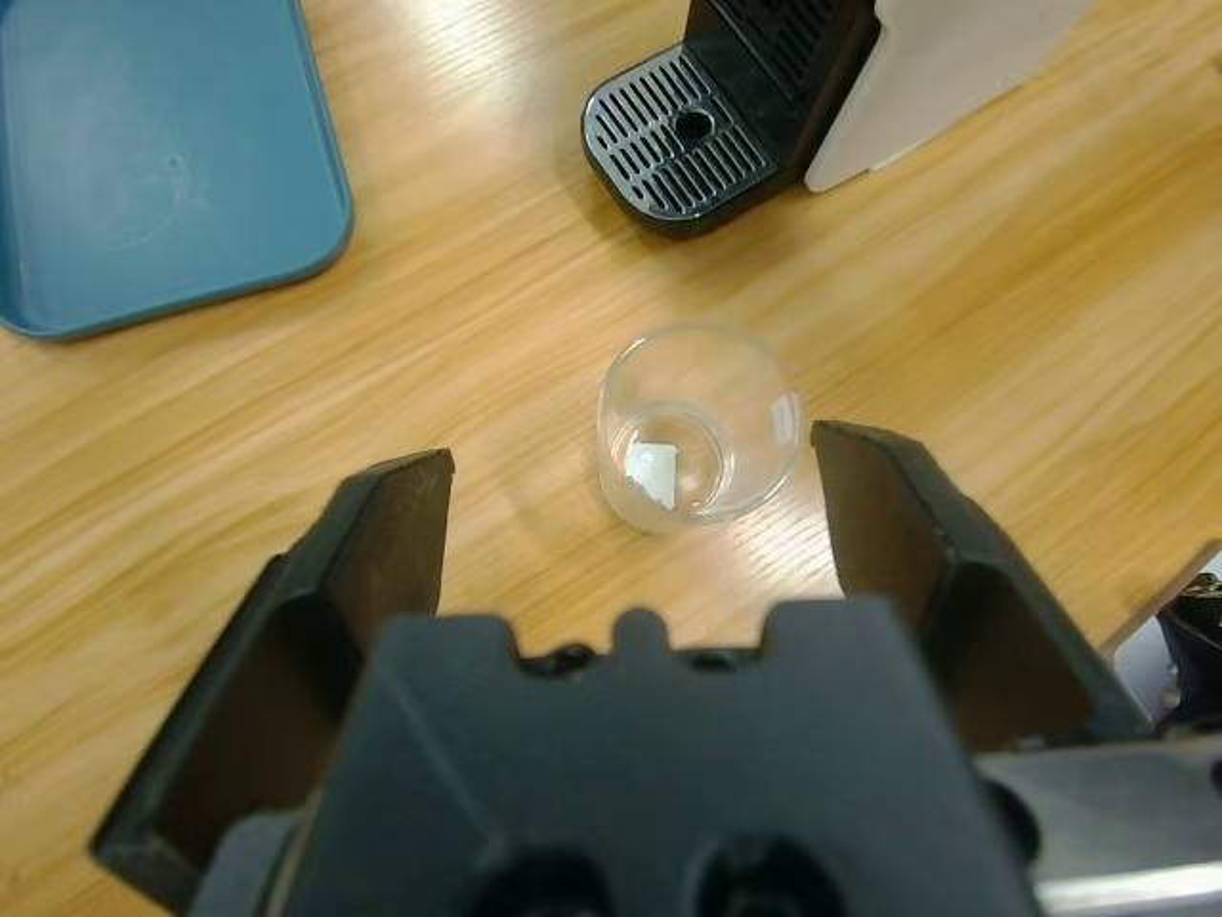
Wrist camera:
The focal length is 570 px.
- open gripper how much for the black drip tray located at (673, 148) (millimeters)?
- roughly 72 millimeters
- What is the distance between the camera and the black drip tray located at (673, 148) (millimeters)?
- About 273 millimeters from the camera.
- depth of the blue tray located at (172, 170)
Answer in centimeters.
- It's 27.1 centimeters away.
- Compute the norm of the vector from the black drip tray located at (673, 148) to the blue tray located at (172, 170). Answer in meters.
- Estimated: 0.244 meters.
